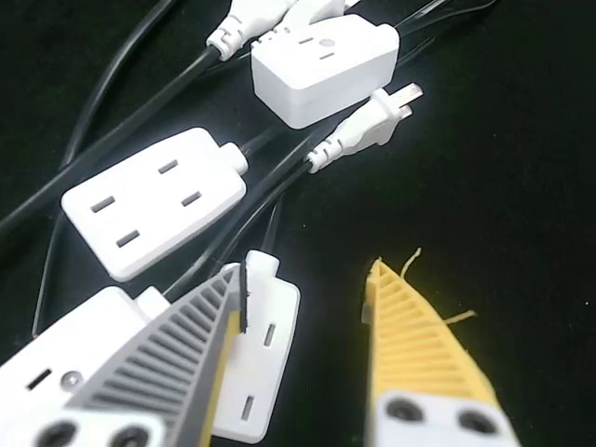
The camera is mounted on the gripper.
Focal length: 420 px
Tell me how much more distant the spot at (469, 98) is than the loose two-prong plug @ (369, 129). My estimate is 44 millimeters.
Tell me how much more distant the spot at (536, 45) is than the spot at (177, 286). My estimate is 87 millimeters.
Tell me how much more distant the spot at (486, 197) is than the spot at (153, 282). My estimate is 53 millimeters.
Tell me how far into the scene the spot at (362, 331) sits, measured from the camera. It's about 162 millimeters away.
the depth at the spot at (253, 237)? Depth: 151 millimeters.
